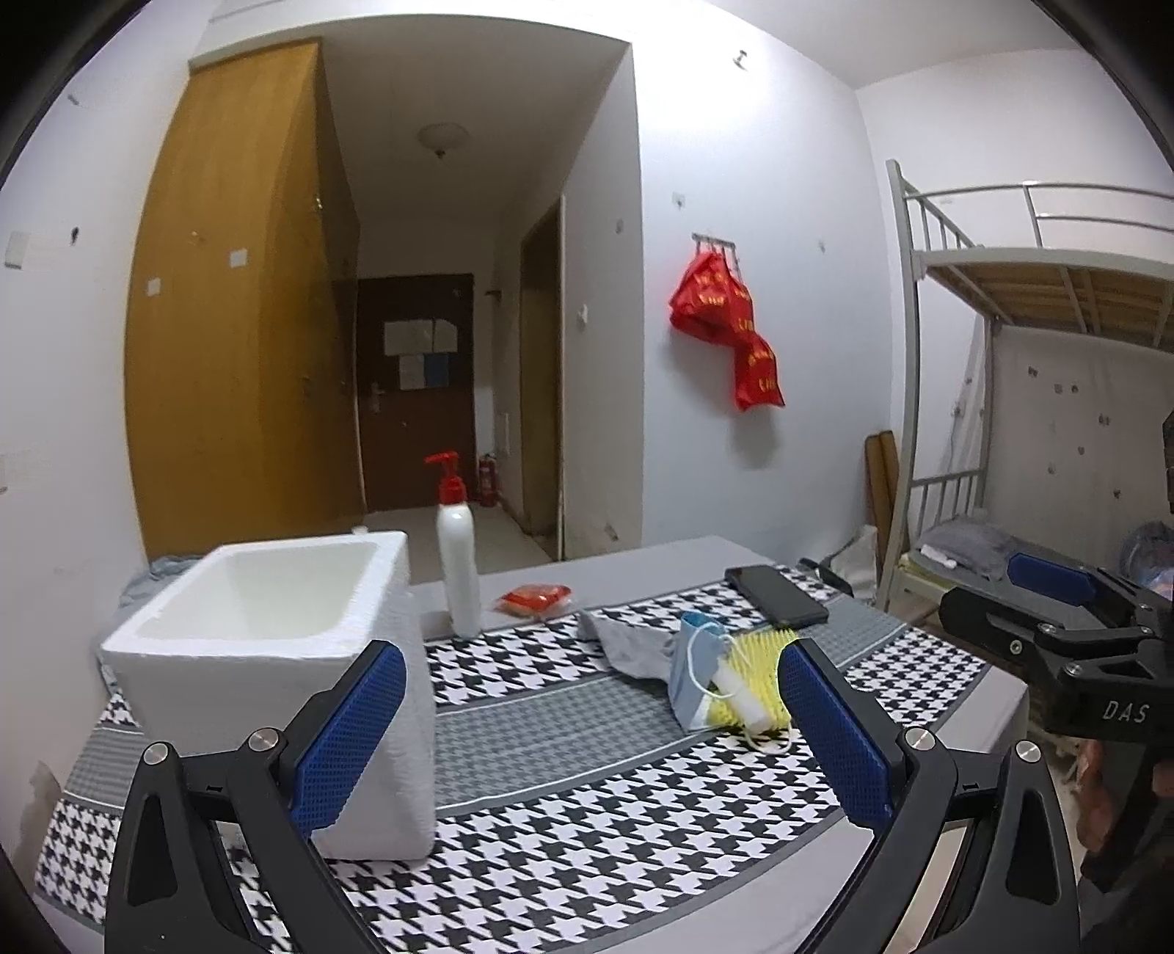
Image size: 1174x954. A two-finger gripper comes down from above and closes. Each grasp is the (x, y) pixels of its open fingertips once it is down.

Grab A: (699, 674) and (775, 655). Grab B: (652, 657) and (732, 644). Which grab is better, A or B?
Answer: B

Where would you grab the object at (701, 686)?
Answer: [[668, 663], [729, 652]]

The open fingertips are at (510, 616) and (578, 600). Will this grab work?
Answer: Yes

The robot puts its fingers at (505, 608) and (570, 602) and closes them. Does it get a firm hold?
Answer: No

